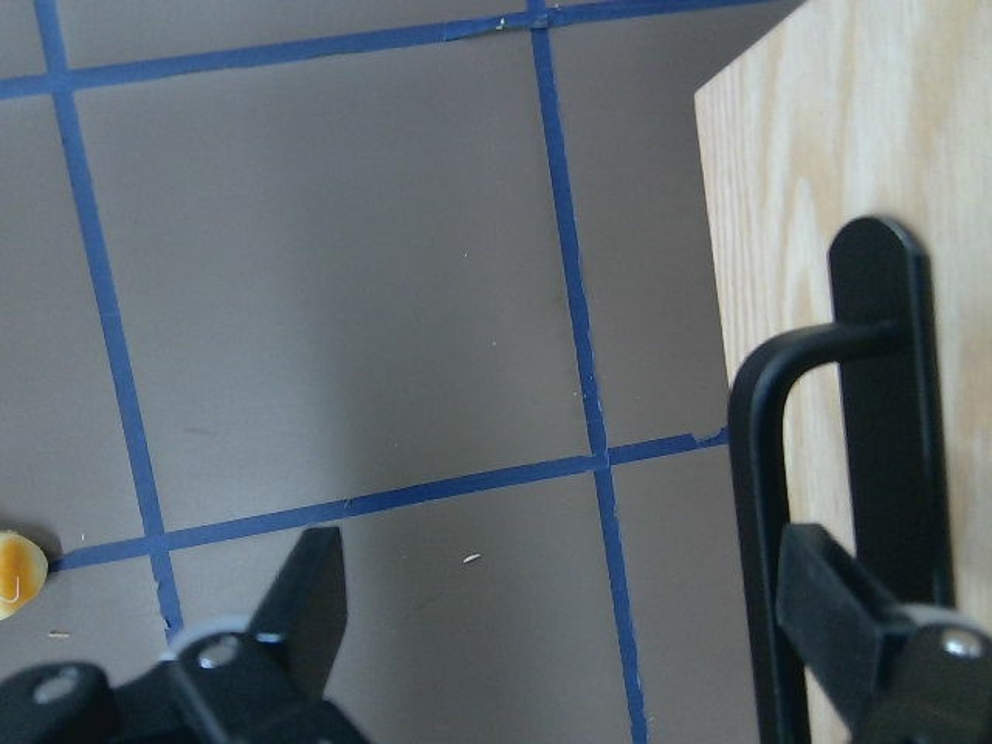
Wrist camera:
- you're the gripper. is the handle bar @ 760,512 less than 2.3cm from your fingertips?
A. No B. Yes
- A
